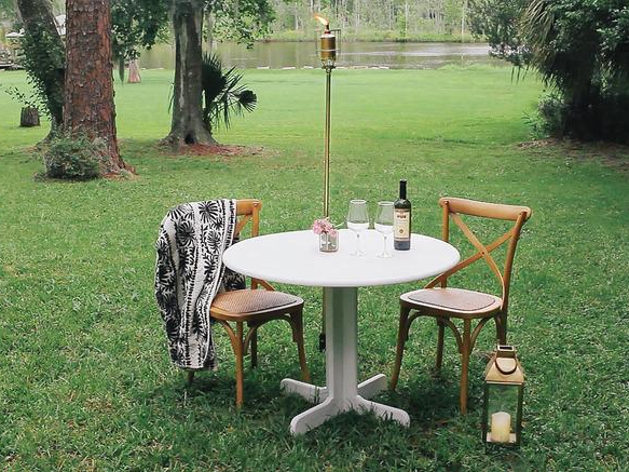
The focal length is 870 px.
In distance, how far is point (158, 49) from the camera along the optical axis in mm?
54192

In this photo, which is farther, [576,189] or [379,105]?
[379,105]

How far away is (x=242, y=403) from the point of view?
12.5 feet

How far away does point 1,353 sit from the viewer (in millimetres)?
4519

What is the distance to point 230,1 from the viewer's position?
1344cm

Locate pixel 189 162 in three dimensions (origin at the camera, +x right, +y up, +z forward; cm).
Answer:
(-171, 100, 1198)

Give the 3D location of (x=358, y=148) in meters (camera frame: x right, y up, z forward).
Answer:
(0.69, 1.36, 13.57)

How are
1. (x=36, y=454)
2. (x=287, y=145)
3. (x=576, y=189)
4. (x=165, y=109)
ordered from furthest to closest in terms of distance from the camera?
(x=165, y=109) > (x=287, y=145) > (x=576, y=189) > (x=36, y=454)

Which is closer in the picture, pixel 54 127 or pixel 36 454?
pixel 36 454

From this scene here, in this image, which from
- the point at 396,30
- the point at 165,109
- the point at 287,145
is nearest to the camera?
the point at 287,145

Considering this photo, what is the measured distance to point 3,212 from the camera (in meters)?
8.34

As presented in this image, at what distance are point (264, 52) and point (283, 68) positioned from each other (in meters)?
13.6

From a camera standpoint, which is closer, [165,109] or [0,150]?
[0,150]

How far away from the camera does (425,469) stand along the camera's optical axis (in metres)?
3.30

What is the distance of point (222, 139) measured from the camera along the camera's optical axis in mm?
15027

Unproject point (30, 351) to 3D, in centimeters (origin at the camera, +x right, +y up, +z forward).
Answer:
(-148, -60, 456)

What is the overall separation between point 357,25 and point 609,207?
60.1m

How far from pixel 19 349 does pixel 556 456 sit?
2.76m

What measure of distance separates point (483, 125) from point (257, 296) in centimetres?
1352

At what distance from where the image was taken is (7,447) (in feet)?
11.4

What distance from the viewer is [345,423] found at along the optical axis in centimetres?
365

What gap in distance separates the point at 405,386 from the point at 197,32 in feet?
31.6

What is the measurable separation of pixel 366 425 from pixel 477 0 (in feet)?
53.1
